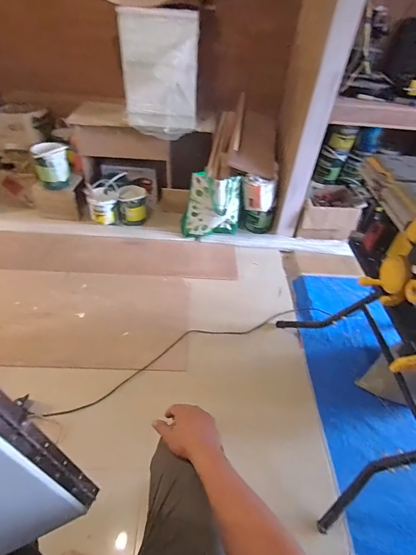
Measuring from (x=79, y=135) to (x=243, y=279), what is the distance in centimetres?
121.9

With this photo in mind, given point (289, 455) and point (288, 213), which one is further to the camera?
point (288, 213)

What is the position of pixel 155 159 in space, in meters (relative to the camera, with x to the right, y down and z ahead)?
(-0.318, -0.723, 1.891)

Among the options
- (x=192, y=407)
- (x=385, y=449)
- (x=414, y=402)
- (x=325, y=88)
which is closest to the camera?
(x=192, y=407)

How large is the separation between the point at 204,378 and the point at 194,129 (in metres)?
1.320

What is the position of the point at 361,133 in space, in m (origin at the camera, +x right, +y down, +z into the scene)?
(0.937, -0.881, 1.892)

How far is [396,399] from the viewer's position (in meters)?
1.177

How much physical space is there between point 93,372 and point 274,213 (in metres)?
1.349

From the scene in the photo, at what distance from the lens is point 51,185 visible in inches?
70.88

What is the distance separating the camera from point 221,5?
61.64 inches

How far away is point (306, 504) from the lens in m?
1.043

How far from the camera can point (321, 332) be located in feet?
4.822

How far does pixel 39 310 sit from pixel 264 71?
181.8cm

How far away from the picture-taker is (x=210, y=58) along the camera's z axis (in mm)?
1741

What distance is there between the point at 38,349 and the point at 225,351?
35.55 inches

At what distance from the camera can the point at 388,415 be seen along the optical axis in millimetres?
1180

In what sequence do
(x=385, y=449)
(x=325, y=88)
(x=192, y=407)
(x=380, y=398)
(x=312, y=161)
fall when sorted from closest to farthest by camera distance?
(x=192, y=407), (x=385, y=449), (x=380, y=398), (x=325, y=88), (x=312, y=161)

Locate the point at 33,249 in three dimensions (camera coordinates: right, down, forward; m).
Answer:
(-0.992, -0.160, 1.763)

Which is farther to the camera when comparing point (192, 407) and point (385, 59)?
point (385, 59)

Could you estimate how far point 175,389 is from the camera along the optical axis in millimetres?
1287

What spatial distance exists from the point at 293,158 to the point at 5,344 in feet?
5.749

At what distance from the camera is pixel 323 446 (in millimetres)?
1120

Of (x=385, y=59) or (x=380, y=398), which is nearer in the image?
(x=380, y=398)
